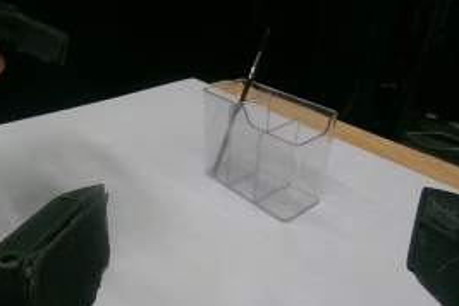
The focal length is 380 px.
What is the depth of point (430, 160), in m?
0.516
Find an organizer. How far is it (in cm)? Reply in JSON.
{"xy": [270, 152], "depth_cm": 34.4}
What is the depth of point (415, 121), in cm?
192.0
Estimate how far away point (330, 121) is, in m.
0.338
